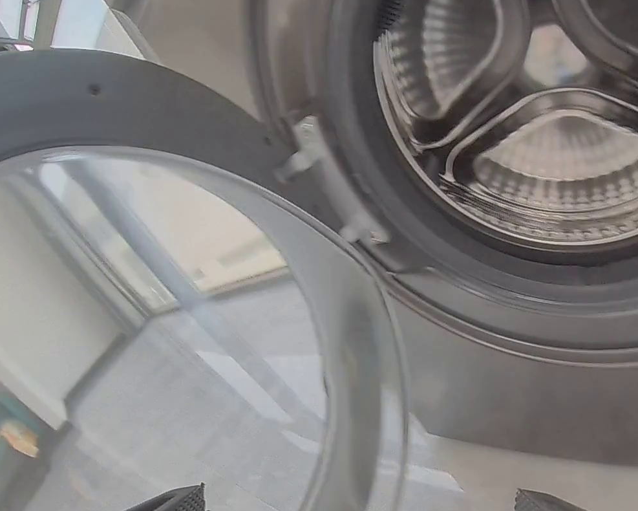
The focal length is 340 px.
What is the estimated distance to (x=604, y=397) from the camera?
0.256 metres

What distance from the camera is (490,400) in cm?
37.2

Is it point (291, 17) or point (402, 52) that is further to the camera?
point (402, 52)

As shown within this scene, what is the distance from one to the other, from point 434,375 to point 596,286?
245 millimetres

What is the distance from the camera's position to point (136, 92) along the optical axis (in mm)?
194

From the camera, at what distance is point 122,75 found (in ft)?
0.630

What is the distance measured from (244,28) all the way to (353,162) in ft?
0.480

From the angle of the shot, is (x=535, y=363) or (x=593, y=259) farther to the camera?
(x=535, y=363)

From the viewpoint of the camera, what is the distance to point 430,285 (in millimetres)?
302

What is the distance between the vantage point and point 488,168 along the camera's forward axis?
30.8 centimetres

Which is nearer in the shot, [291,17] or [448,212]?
[291,17]

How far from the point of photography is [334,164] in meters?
0.276

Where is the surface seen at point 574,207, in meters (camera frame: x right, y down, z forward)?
(0.234, -0.055, 0.265)

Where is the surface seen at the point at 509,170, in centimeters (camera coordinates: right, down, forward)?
(18.1, -8.9, 29.8)

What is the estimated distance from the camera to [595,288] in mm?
220

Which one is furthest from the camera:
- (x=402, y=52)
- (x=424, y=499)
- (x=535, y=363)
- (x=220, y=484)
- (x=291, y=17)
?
(x=220, y=484)

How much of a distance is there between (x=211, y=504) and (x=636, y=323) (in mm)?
945

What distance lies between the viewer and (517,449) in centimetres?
41.1

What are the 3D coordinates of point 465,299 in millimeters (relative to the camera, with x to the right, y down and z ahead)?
(133, 37, 288)

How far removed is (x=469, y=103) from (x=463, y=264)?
148 millimetres

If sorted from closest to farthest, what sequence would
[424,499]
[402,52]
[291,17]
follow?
[291,17], [402,52], [424,499]

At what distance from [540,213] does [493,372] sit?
7.29 inches

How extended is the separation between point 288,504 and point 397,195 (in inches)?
26.50
